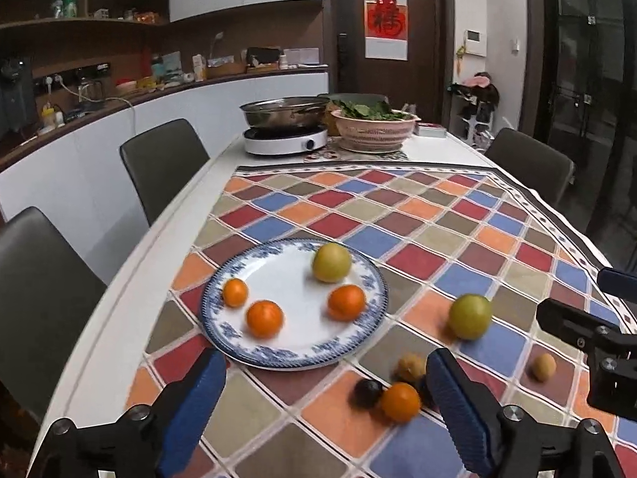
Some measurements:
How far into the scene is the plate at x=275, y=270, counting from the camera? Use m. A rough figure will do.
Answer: 0.40 m
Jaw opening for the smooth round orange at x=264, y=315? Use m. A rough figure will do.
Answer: 0.04 m
